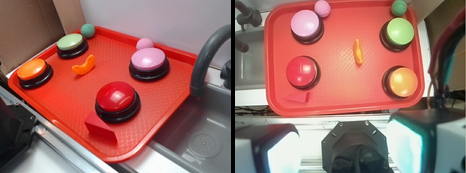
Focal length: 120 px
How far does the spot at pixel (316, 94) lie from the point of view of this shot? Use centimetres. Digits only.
30.0

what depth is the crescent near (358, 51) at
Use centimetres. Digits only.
28.8

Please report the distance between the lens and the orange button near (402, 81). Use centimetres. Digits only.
26.8

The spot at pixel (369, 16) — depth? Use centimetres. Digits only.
30.8

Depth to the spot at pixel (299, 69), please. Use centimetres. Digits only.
26.9

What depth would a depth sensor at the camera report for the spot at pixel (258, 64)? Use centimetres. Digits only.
30.9

